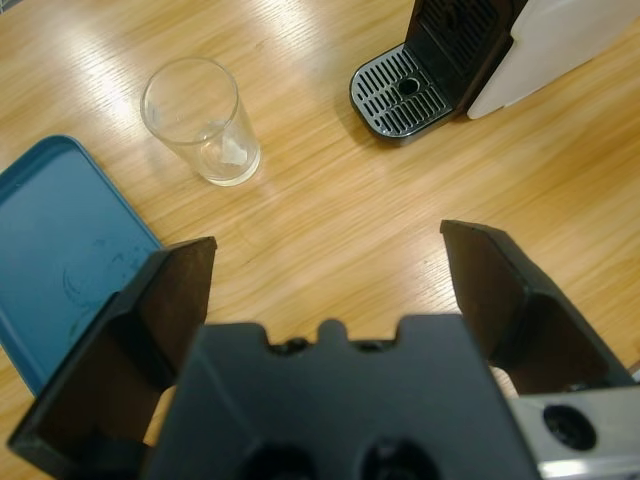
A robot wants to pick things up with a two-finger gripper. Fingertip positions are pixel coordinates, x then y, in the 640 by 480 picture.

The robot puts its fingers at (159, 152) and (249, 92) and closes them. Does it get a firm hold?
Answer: Yes

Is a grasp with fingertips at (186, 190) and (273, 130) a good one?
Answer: No

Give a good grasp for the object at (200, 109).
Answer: [[154, 147], [246, 87]]

